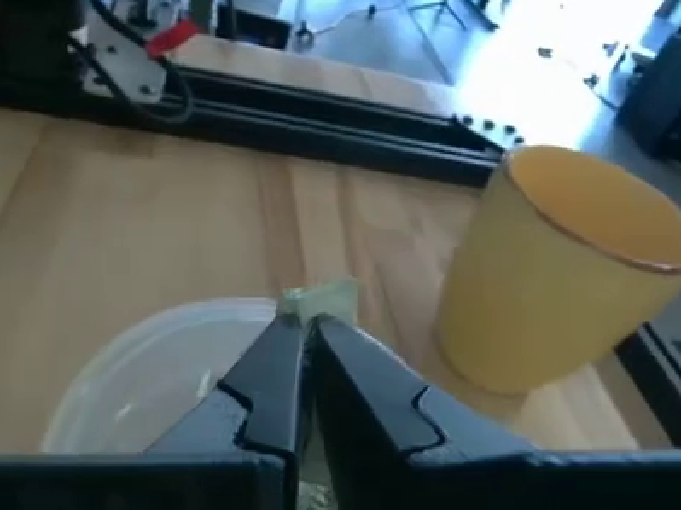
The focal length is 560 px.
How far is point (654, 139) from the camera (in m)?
2.712
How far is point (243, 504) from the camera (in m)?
0.034
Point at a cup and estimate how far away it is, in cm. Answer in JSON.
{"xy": [582, 251], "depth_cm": 20.4}
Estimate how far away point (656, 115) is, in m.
2.724
